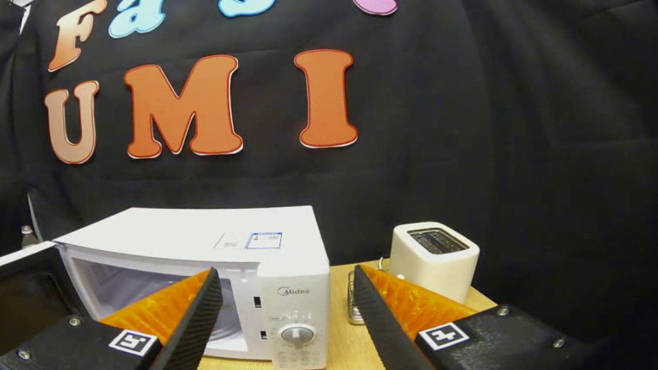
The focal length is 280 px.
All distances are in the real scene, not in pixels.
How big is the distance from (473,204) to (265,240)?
2.290 ft

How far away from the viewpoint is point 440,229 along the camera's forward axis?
21.67 inches

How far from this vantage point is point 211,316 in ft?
0.392

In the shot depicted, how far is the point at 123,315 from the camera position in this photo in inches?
3.12

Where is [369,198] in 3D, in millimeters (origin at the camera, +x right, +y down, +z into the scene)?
(109, 43, 732)

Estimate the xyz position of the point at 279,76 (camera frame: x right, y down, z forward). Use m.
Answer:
(-0.120, -0.314, 0.644)

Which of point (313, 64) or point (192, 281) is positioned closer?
point (192, 281)

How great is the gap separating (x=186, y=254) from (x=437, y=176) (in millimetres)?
682

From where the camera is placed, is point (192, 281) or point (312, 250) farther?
point (312, 250)

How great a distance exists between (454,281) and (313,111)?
1.778 ft

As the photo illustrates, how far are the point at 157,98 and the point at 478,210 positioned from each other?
40.23 inches

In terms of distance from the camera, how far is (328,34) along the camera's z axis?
2.120 feet

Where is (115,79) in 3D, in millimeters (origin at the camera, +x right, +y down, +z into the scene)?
(-608, -330, 560)

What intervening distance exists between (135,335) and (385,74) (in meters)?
0.774

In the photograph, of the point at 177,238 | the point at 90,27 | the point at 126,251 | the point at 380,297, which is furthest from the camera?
the point at 90,27

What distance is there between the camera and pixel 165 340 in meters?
0.072

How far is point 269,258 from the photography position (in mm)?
284

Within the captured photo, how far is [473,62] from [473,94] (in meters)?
0.126

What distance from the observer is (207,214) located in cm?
47.1

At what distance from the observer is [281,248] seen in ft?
1.032

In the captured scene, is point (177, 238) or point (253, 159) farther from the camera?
point (253, 159)

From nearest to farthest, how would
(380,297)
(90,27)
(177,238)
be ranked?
(380,297)
(177,238)
(90,27)

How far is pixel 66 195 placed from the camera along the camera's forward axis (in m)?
0.589
